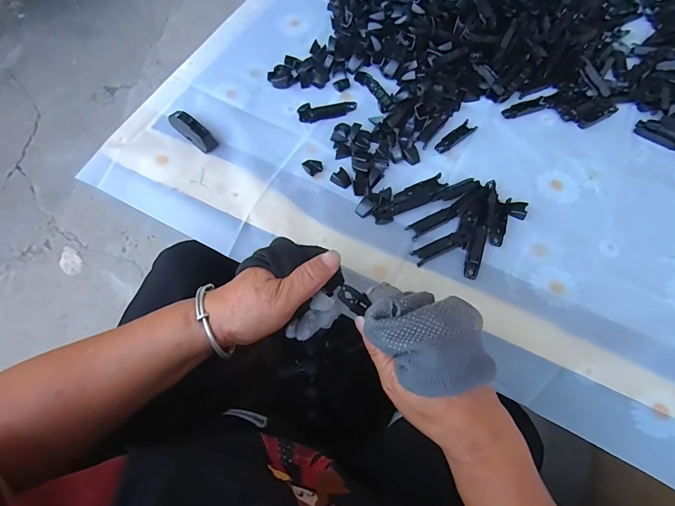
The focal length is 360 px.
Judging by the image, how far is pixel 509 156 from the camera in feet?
1.50

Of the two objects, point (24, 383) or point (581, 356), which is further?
point (581, 356)

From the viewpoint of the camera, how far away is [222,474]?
0.760 feet

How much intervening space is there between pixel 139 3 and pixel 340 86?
1.10 metres

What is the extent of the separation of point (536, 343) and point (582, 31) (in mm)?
447

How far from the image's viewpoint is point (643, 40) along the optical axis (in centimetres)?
54.3

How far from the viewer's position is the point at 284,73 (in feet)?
1.63

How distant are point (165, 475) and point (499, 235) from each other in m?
0.37

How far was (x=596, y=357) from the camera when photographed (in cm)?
35.2

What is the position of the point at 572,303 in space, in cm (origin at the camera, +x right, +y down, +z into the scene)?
(23.8, 5.1, 36.9)

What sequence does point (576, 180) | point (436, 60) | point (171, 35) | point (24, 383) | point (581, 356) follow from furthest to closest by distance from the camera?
point (171, 35) > point (436, 60) > point (576, 180) > point (581, 356) > point (24, 383)

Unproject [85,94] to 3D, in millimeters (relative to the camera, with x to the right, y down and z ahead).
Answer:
(-727, -457, 1050)

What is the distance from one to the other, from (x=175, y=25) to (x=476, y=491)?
1.44 meters

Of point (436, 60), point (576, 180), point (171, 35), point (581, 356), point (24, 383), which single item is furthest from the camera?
point (171, 35)

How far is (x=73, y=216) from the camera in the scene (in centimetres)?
92.2

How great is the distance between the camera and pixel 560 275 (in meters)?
0.39

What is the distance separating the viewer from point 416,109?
465 mm

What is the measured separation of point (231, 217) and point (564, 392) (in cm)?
39.3

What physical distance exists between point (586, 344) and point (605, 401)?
0.06m

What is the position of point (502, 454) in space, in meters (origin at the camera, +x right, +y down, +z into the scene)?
(0.112, 0.137, 0.248)

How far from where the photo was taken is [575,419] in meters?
0.36

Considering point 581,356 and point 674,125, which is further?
point 674,125

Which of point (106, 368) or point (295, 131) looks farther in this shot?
point (295, 131)
